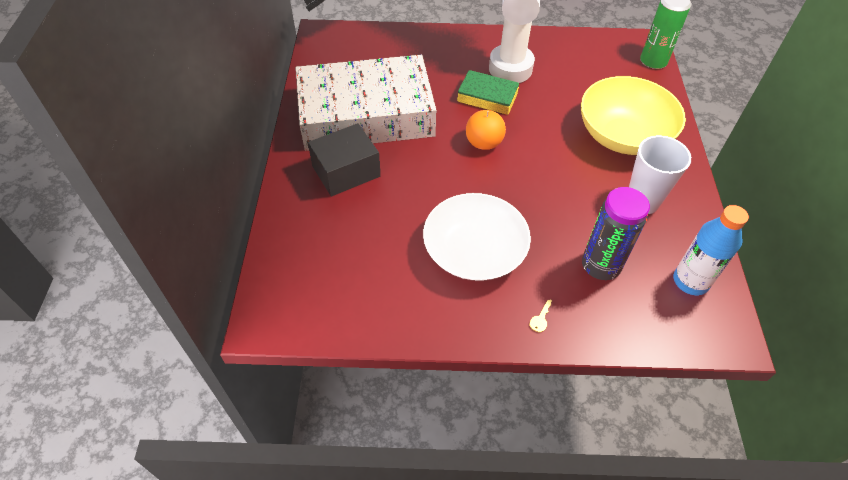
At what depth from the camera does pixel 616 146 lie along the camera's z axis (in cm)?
102.1

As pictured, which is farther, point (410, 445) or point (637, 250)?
point (410, 445)

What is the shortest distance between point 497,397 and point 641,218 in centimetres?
78.8

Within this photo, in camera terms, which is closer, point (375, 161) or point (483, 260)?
point (483, 260)

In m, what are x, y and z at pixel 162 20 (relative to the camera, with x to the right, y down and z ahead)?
(-0.282, -0.237, 0.676)

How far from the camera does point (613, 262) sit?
87.8 centimetres

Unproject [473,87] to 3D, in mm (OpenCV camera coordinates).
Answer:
(89, -275, 1129)

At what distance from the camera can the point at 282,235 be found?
96.4 cm

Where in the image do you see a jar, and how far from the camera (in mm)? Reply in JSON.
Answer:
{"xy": [615, 233], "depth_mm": 828}

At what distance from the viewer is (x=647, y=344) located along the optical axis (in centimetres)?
86.3

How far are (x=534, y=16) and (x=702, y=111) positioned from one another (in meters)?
1.237

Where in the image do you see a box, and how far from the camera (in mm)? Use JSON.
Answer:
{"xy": [344, 159], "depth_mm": 979}

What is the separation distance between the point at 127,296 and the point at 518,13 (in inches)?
47.61

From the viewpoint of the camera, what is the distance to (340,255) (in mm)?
944

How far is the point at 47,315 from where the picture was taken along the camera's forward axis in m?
1.589

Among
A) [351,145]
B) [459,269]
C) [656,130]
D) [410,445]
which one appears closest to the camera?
[459,269]

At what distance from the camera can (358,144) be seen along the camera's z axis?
99.8cm

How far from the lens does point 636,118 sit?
1.117 metres

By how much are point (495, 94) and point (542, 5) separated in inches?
57.39
